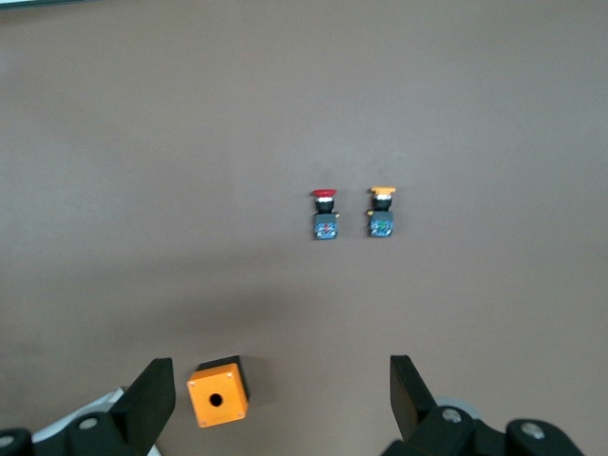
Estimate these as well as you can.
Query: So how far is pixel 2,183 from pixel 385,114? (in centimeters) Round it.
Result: 63 centimeters
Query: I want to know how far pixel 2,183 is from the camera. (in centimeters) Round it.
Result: 60 centimeters
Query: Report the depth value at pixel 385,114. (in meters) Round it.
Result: 0.59 meters
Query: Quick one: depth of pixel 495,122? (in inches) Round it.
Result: 23 inches
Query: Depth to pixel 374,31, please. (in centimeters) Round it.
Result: 57 centimeters
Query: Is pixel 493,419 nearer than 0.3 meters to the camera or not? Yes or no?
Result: No
